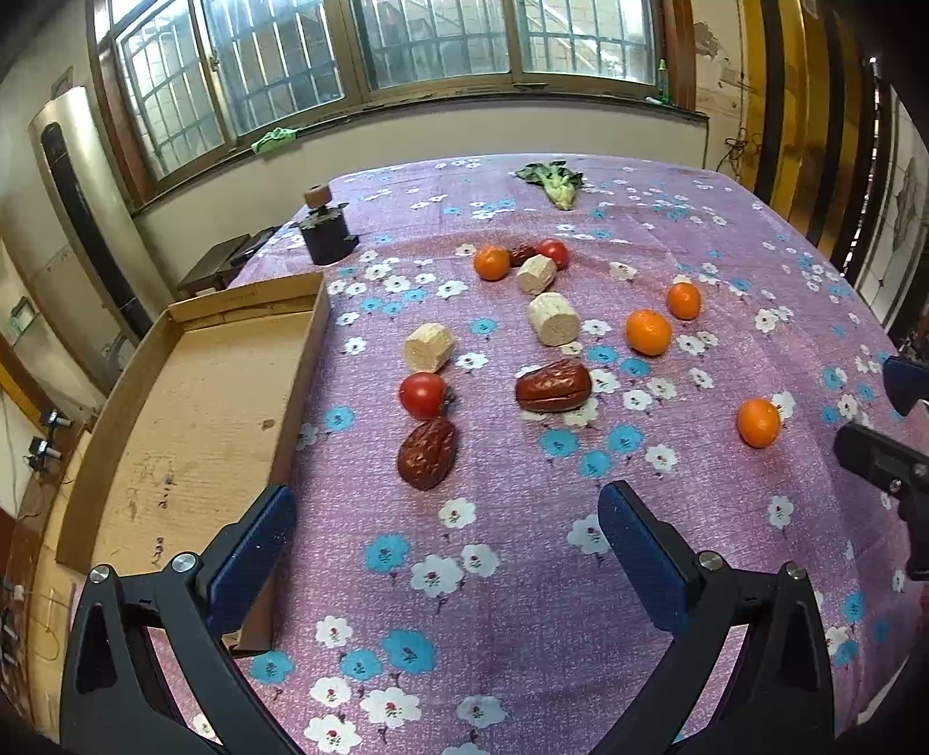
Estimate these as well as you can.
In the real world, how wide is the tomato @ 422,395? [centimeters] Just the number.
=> 2.9
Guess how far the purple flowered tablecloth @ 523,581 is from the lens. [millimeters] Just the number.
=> 152
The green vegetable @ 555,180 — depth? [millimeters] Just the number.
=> 434
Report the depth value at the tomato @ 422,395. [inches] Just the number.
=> 8.3
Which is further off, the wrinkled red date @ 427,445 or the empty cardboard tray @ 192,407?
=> empty cardboard tray
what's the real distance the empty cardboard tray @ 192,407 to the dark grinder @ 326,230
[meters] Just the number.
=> 0.241
